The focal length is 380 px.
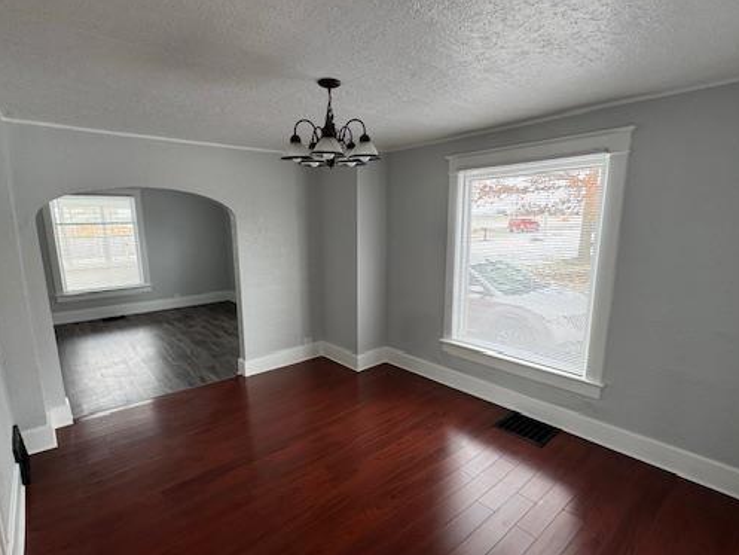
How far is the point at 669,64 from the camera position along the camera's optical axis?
1.97m

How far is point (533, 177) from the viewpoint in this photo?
10.1ft

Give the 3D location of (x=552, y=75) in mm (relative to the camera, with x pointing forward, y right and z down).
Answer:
(2069, 945, -1046)

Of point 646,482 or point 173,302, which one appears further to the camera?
point 173,302

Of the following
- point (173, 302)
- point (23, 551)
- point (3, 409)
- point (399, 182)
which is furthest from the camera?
point (173, 302)

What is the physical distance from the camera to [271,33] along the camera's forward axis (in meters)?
1.55

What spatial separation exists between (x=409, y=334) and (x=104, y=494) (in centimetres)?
292

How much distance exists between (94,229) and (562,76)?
22.8 feet

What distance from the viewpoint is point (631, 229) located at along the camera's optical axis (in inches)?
102

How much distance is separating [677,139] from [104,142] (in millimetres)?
4020

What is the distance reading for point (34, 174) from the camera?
2712 mm

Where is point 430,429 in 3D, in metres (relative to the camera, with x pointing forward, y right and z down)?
(3.02, 0.48, 1.23)

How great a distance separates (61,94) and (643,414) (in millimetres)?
4160

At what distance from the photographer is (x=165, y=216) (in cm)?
684

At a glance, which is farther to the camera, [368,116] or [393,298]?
[393,298]

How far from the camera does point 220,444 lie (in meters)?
2.76

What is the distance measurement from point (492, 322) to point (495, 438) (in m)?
1.01

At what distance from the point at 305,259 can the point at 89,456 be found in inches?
105

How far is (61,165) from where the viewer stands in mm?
2818

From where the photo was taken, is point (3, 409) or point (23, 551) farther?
point (3, 409)

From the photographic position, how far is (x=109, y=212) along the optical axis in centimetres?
628

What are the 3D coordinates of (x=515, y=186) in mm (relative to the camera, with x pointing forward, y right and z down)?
(3184, 1177, -729)

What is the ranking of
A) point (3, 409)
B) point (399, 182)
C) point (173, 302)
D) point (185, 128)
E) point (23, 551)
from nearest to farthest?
point (23, 551)
point (3, 409)
point (185, 128)
point (399, 182)
point (173, 302)
